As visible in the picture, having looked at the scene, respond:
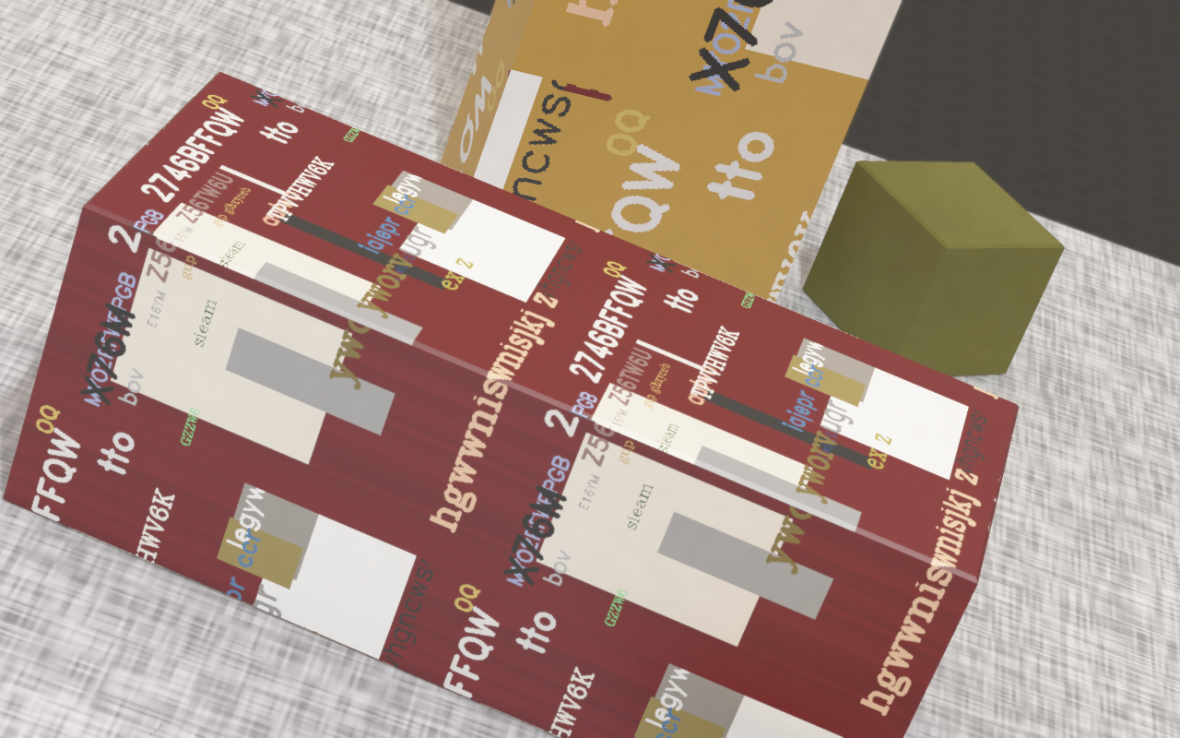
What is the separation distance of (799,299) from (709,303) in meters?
0.183

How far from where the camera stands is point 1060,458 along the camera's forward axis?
766mm

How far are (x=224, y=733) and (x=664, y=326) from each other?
0.123 meters

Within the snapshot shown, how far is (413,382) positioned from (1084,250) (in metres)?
0.370

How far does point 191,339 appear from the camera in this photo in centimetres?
57.3

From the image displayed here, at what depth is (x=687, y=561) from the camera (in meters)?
0.568

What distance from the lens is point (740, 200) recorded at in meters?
0.761

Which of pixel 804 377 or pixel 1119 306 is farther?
pixel 1119 306

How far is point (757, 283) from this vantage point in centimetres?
77.6

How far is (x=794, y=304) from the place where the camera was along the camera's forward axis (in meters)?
0.791

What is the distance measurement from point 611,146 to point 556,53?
31 millimetres

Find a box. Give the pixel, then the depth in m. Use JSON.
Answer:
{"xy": [501, 441], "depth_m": 0.566}

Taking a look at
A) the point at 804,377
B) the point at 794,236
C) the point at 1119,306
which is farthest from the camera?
the point at 1119,306

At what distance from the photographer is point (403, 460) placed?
0.573 m

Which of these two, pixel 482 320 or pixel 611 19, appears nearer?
pixel 482 320

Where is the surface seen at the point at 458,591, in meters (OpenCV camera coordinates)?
(-0.026, 0.044, 0.584)

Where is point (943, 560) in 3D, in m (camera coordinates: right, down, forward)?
(0.067, 0.036, 0.557)

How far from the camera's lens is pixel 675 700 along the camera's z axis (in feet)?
1.912
